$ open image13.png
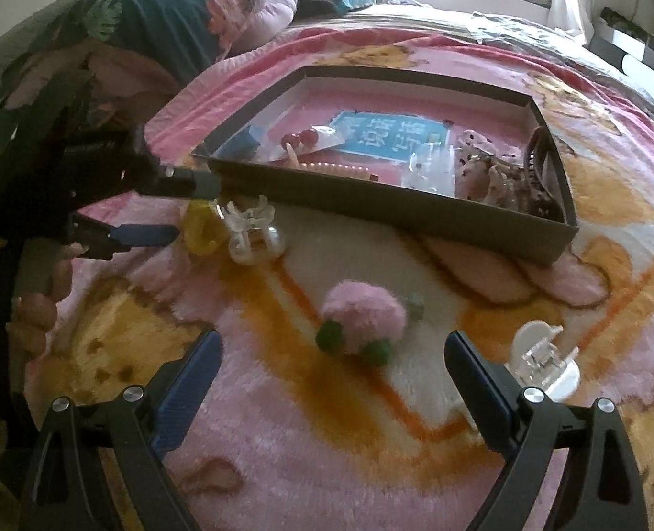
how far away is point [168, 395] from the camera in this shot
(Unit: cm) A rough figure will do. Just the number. 7
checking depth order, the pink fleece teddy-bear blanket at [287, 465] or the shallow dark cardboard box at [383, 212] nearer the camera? pink fleece teddy-bear blanket
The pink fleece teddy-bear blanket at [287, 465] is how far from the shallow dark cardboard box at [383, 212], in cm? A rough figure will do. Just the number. 16
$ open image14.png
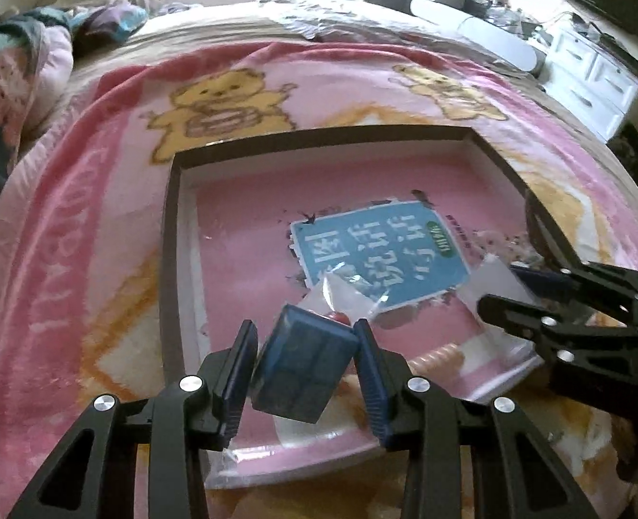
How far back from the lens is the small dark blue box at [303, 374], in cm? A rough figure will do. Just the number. 10
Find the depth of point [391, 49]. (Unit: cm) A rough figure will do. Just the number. 48
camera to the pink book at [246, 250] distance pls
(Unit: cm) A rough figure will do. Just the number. 20
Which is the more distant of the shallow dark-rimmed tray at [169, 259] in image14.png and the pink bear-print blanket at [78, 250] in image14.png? pink bear-print blanket
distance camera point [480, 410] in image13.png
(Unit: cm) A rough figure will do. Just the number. 8
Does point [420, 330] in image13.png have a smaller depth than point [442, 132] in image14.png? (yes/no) yes
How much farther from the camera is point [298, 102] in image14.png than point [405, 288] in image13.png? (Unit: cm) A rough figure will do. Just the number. 16
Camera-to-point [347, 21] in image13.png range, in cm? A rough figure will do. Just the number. 78
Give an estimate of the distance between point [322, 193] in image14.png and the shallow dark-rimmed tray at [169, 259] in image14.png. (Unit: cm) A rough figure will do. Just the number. 13
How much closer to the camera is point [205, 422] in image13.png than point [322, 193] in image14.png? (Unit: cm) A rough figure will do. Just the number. 11
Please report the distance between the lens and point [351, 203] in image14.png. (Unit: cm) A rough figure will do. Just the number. 23
